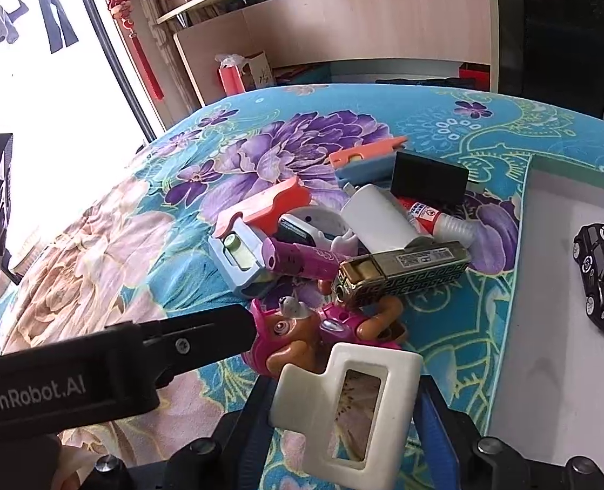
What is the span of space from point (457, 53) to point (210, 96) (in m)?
1.107

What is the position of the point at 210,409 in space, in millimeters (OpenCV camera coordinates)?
(-51, 85, 156)

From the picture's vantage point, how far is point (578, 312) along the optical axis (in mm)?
133

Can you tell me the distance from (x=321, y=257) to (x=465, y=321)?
83 millimetres

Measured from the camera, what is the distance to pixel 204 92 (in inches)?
54.93

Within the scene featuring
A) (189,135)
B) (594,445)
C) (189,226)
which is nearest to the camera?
(594,445)

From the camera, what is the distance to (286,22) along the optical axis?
1389mm

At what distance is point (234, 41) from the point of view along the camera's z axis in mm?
1432

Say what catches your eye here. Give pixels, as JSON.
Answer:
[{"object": "blown-out window", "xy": [46, 62]}]

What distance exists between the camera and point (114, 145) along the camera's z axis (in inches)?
61.72

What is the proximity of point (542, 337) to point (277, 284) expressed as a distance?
0.520 feet

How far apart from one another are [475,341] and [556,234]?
4.18 inches

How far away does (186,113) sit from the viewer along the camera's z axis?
4.948ft

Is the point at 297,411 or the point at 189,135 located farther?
the point at 189,135

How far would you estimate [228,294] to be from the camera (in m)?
0.214

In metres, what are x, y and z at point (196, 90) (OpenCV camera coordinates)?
(-0.499, -0.732, 1.377)

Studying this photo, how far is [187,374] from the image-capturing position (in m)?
0.176

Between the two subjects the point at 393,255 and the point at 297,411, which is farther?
the point at 393,255
